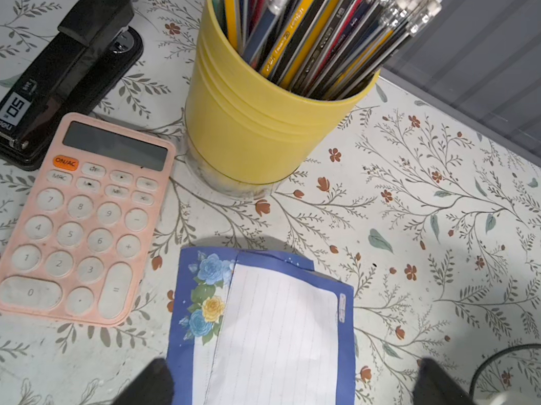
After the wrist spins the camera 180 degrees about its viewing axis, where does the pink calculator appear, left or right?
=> right
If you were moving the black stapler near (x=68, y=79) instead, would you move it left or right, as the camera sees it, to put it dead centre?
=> right
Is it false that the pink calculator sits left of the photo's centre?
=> no
